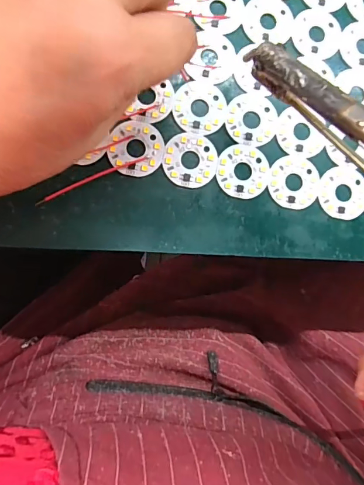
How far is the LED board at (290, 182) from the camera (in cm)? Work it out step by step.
Edge pixels: (294, 155), (294, 210)
Physical span ≈ 3.2 cm
Span in the image = 210 − 155 = 55 px
Focal length ≈ 400 px
Distance from the camera = focal length × physical span ÷ span in the image = 400 × 3.2 ÷ 55 = 23.3 cm
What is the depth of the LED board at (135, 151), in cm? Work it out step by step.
Edge pixels: (135, 119), (135, 177)
Physical span ≈ 3.2 cm
Span in the image = 177 − 119 = 58 px
Distance from the camera = focal length × physical span ÷ span in the image = 400 × 3.2 ÷ 58 = 22.1 cm
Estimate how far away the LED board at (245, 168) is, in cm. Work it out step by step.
Edge pixels: (242, 144), (242, 199)
Physical span ≈ 3.1 cm
Span in the image = 199 − 144 = 55 px
Distance from the camera = focal length × physical span ÷ span in the image = 400 × 3.1 ÷ 55 = 22.5 cm
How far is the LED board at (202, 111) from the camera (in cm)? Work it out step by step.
Edge pixels: (172, 109), (227, 109)
Physical span ≈ 3.1 cm
Span in the image = 227 − 172 = 55 px
Distance from the camera = focal length × physical span ÷ span in the image = 400 × 3.1 ÷ 55 = 22.5 cm
